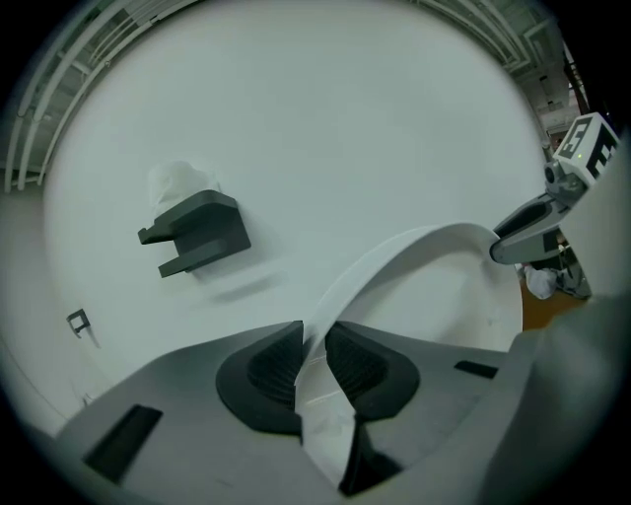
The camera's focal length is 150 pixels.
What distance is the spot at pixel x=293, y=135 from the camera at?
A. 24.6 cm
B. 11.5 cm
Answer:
A
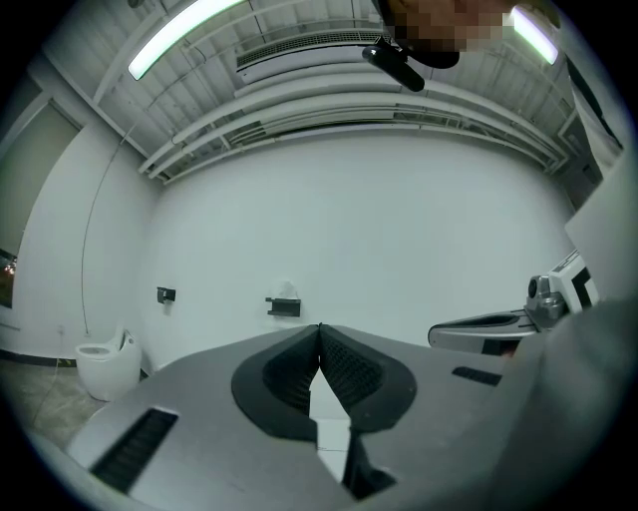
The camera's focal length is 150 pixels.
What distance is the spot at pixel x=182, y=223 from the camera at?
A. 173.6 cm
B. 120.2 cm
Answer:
B
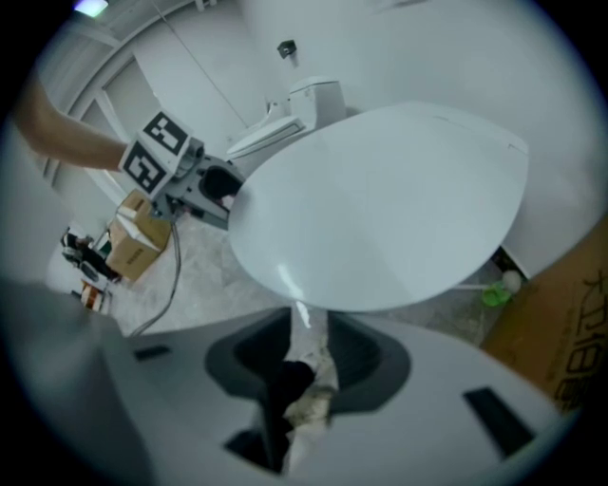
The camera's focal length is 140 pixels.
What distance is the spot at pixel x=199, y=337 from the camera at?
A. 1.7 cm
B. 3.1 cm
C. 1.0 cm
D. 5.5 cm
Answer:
D
